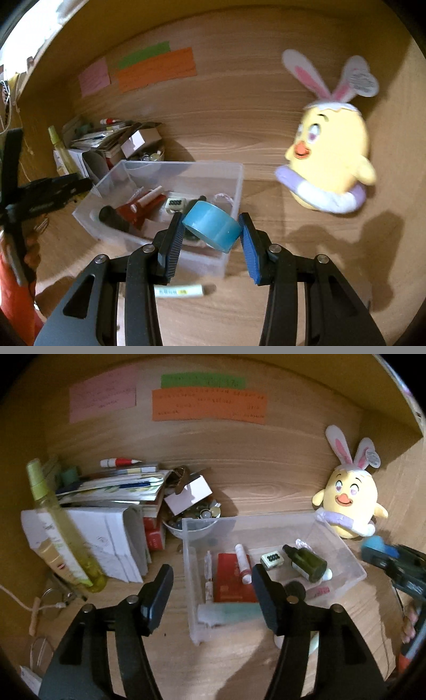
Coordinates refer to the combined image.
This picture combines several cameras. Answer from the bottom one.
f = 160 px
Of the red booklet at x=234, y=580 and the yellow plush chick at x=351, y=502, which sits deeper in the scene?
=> The more distant is the yellow plush chick.
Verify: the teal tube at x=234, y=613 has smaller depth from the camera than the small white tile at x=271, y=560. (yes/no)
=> Yes
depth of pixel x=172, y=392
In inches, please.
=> Depth: 7.9 inches.
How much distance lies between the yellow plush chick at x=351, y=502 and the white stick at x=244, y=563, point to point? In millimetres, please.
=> Around 279 millimetres, point to point.
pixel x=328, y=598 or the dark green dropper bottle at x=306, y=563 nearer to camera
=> That's pixel x=328, y=598.
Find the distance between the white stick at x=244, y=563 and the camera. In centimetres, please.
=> The white stick at x=244, y=563 sits about 23.7 centimetres away.
